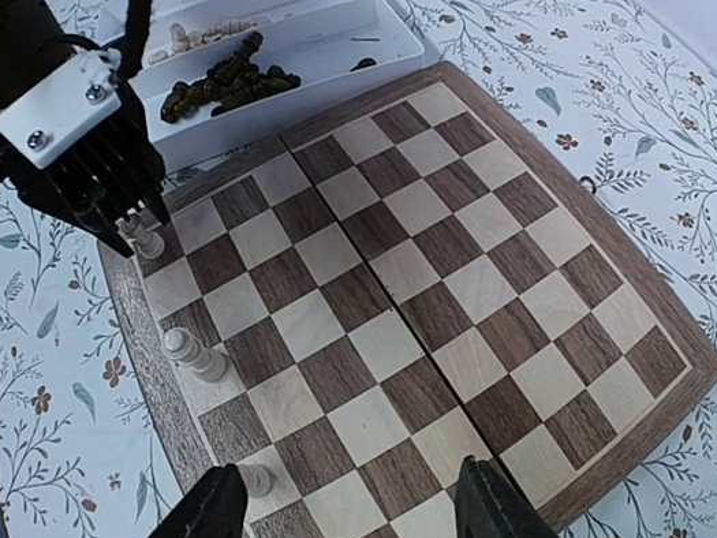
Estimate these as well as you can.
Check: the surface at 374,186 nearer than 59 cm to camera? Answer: Yes
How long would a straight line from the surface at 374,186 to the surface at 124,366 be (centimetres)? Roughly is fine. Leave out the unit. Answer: 19
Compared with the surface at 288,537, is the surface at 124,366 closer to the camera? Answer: No
